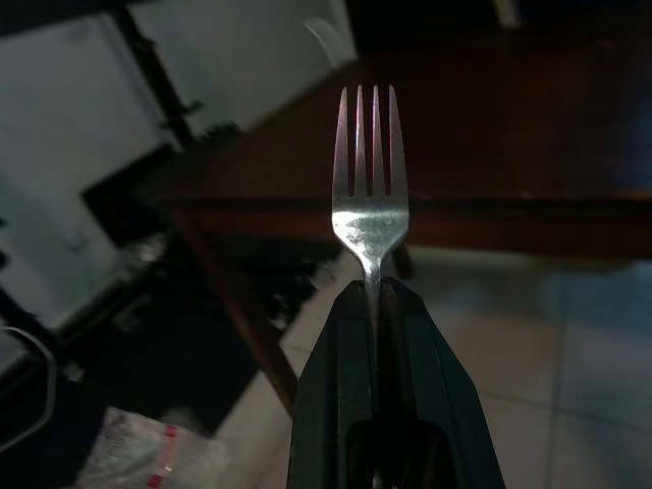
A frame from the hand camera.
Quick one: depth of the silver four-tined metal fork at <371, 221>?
11.9 centimetres.
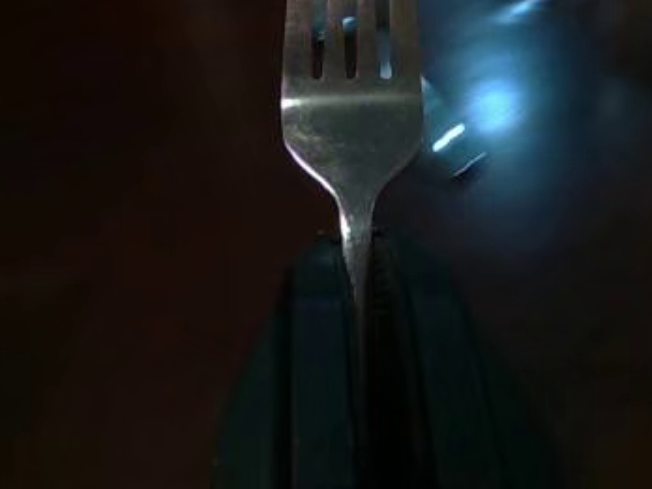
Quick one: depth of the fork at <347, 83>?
12.4 centimetres.
